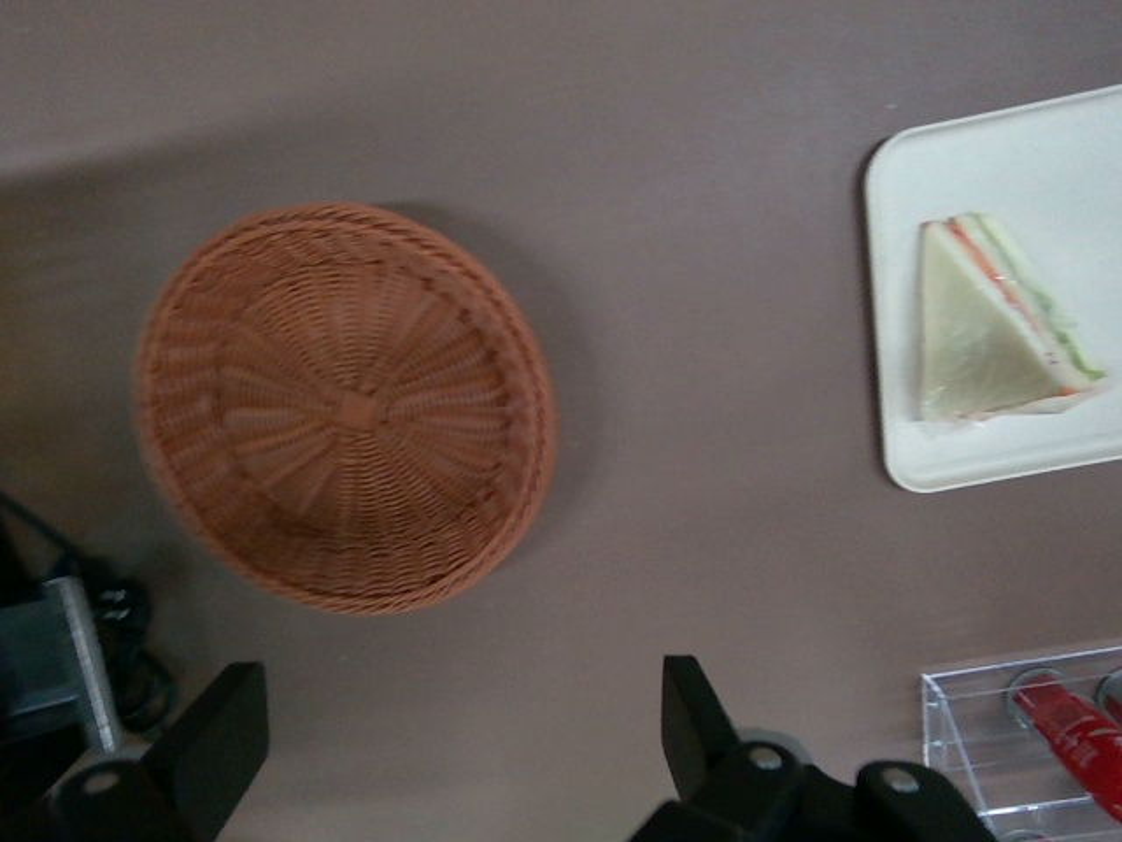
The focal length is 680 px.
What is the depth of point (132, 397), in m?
0.521
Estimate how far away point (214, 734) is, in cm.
12.0
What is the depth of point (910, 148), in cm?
46.1
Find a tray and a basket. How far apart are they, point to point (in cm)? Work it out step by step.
Tray: pixel (1054, 165), depth ≈ 46.3 cm
Basket: pixel (340, 407), depth ≈ 50.4 cm
Difference across the image ≈ 52.8 cm
Depth difference = 50.4 − 46.3 = 4.1 cm
Total distance = √(difference across the image² + depth difference²) = √(52.8² + 4.1²) = 53.0 cm
